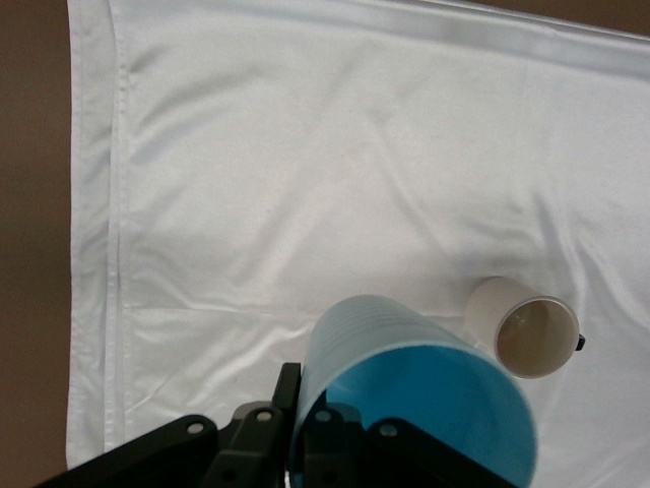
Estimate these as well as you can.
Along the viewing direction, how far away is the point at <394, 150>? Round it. 0.44 m.
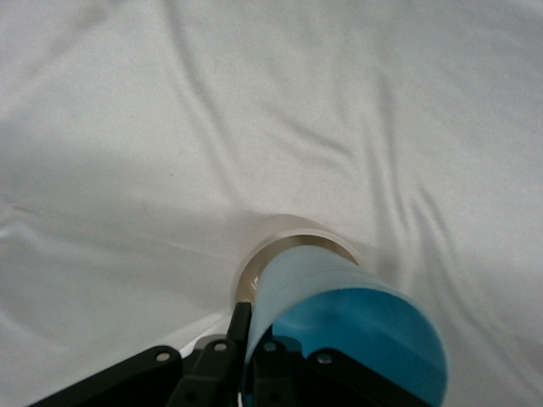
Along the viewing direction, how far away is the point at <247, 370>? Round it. 0.11 m.
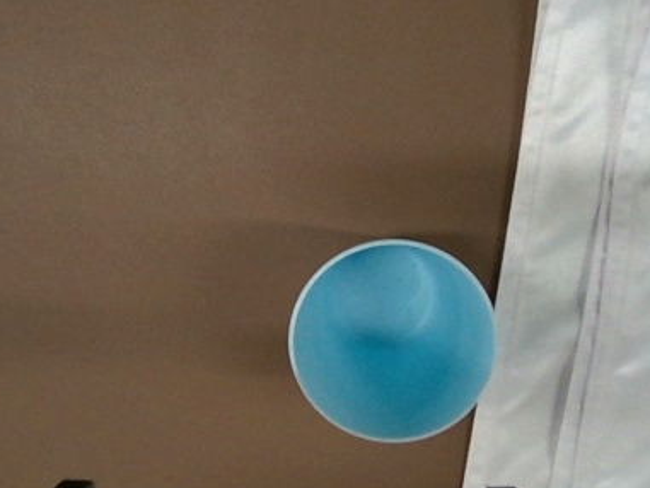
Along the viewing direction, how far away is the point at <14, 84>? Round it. 0.31 m.
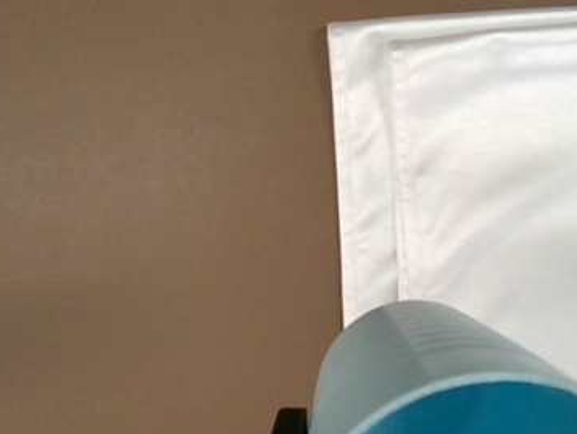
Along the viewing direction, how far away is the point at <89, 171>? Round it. 0.48 m.
